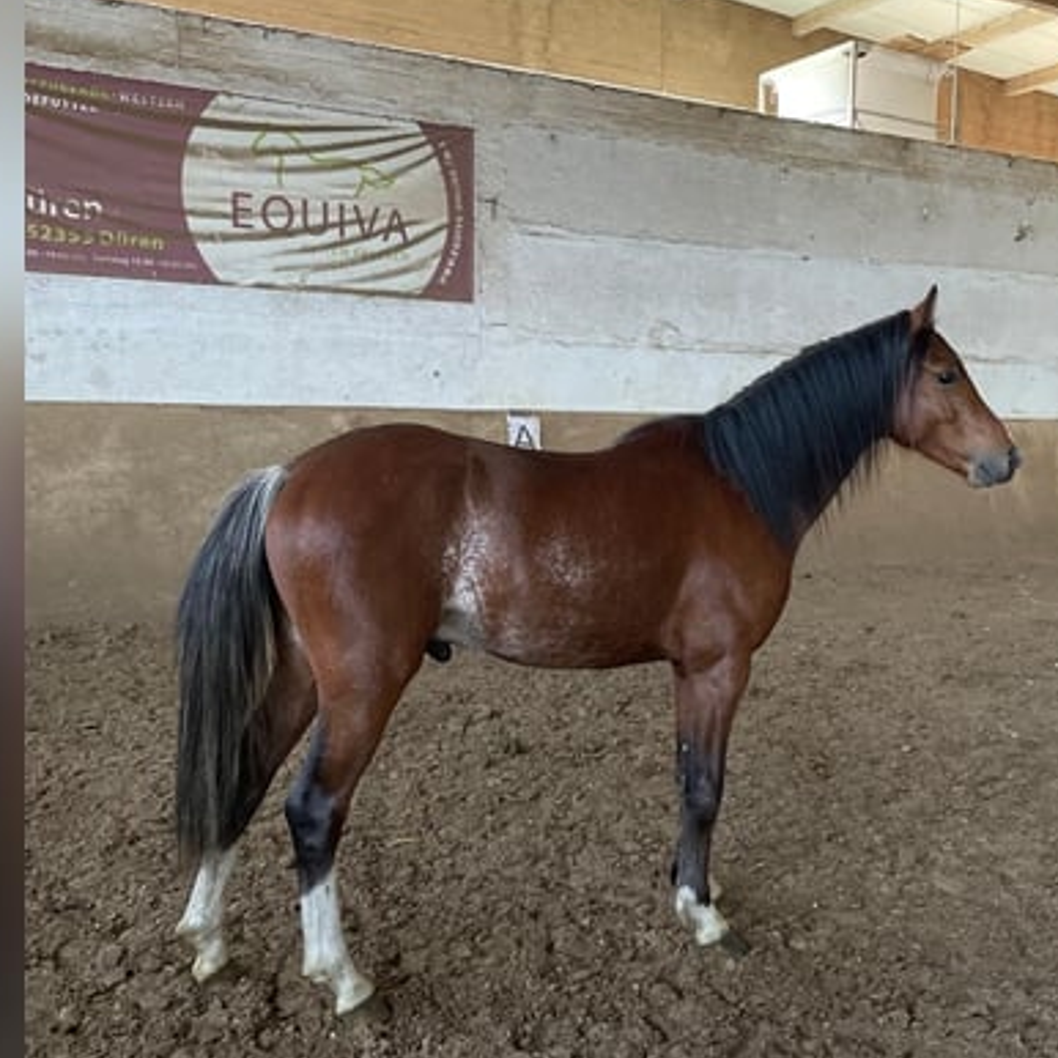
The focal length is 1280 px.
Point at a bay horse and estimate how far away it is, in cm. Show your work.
Location: (522, 593)
Edge pixels: (176, 757), (974, 387)
Apparent span = sqrt((974 - 176)^2 + (757 - 387)^2) = 880 px
True span ≈ 245.6 cm
Distance = focal length * true span / apparent span = 1280 * 245.6 / 880 = 357.2 cm
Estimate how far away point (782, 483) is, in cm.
389.9
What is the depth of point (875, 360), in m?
4.035
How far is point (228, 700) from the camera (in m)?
3.459
